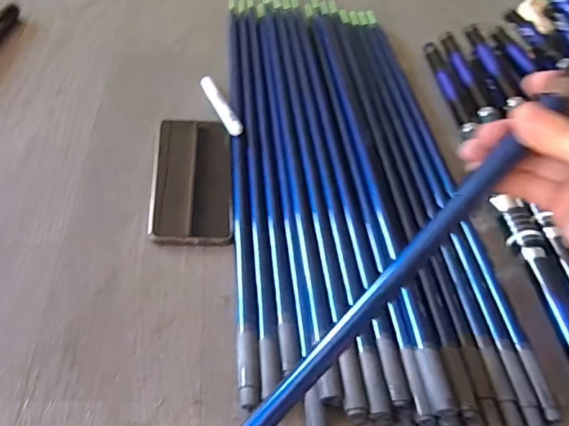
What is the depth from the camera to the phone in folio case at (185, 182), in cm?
47.6
